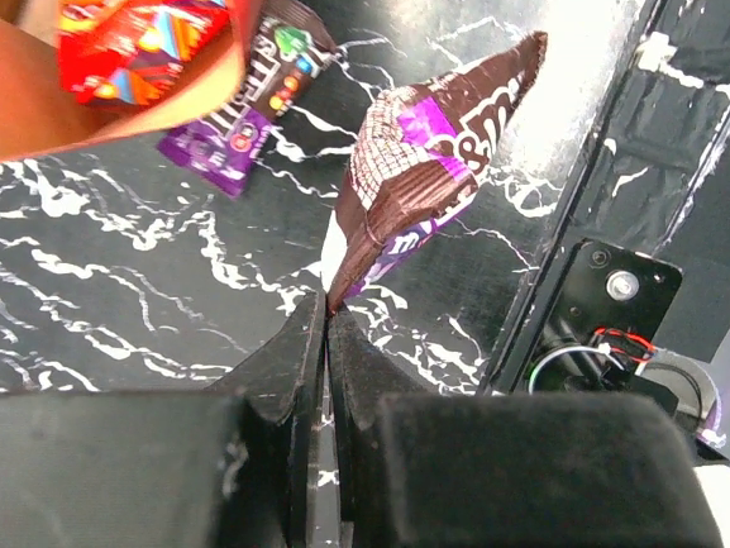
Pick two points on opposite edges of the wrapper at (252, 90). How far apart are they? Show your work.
True size ≈ 13.1 cm
Edges: (197, 172), (307, 9)
Apparent size = √((307 - 197)² + (172 - 9)²) = 197 px
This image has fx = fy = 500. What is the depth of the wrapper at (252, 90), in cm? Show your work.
Depth = focal length · true size / apparent size = 500 · 13.1 / 197 = 33.2 cm
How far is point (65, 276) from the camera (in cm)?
40.6
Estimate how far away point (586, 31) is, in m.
0.31
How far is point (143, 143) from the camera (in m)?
0.37
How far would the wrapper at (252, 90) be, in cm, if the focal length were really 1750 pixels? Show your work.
Depth = focal length · true size / apparent size = 1750 · 13.1 / 197 = 116.4 cm
